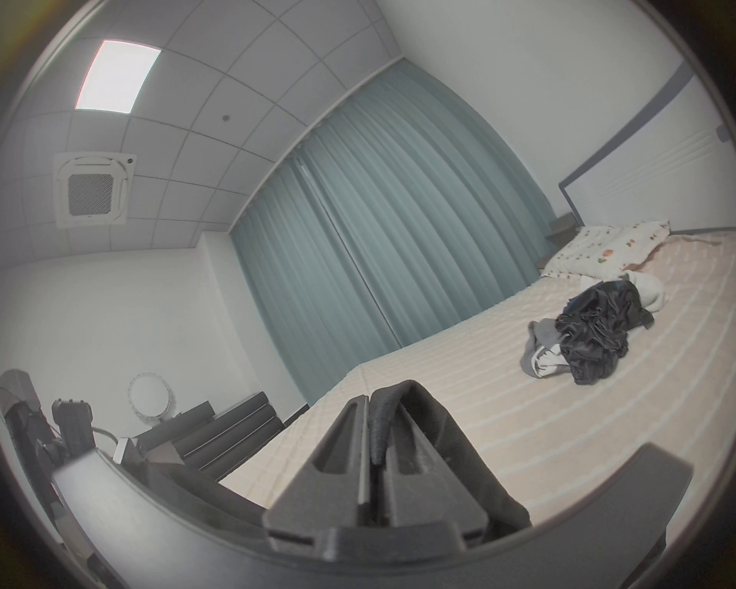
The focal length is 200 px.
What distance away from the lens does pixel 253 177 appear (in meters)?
2.102

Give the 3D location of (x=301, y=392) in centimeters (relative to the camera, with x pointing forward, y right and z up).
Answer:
(248.1, -90.3, -132.3)

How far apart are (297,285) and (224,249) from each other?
147.2 centimetres

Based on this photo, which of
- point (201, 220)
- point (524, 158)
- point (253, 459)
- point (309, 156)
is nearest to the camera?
point (253, 459)

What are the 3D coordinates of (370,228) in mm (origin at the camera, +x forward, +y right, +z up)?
(1767, 34, 611)

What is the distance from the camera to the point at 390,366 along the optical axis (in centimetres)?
119.4

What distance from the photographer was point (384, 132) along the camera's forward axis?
156.6cm

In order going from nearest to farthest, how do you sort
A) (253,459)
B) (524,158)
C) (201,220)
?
(253,459) → (524,158) → (201,220)

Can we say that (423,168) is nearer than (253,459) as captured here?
No

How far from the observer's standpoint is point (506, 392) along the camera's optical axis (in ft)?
1.377

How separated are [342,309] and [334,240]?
698 mm

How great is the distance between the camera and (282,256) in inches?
89.49

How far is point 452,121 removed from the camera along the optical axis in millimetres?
1309

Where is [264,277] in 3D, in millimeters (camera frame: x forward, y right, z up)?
(2467, -1371, 237)

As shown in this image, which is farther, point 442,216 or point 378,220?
point 378,220

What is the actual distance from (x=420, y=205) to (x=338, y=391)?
5.110ft

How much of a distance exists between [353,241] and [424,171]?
2.949 ft

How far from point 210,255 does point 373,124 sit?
2634 mm

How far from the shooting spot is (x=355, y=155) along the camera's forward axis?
5.637ft

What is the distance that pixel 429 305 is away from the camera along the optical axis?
5.409 feet

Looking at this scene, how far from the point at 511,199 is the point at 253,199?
302.2cm

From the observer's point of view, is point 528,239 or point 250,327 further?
point 250,327

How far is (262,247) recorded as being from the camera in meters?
2.417
